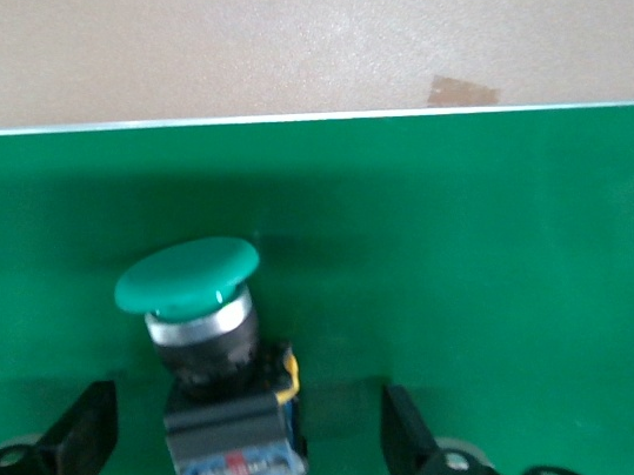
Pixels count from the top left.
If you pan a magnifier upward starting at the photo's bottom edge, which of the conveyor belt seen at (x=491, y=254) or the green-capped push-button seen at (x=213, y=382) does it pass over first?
the green-capped push-button

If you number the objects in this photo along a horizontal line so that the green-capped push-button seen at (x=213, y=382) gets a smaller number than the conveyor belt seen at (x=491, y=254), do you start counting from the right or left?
left

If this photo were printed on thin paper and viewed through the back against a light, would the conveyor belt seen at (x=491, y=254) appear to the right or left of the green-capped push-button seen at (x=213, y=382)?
left

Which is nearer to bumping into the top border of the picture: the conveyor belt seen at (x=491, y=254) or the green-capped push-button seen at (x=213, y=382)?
the conveyor belt

